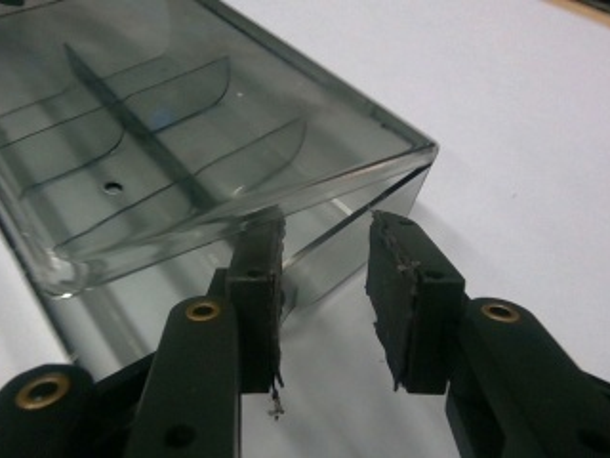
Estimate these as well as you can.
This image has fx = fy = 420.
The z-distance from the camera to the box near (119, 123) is 200 mm.
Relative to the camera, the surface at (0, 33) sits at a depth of 183 mm.
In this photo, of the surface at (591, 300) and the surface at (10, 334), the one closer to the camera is the surface at (10, 334).
